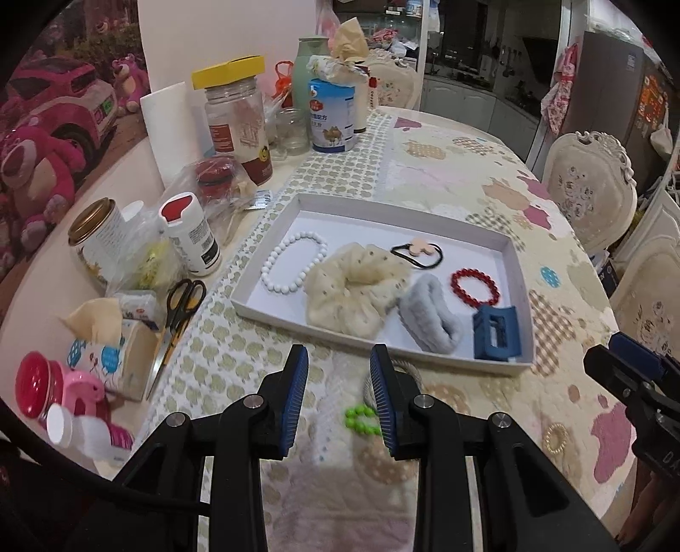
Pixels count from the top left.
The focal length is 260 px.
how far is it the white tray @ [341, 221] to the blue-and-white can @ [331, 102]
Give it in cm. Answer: 29.0 cm
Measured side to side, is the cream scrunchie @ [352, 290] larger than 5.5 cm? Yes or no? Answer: yes
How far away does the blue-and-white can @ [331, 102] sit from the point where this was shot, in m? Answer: 0.447 m
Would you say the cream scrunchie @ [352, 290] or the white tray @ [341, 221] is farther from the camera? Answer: the white tray
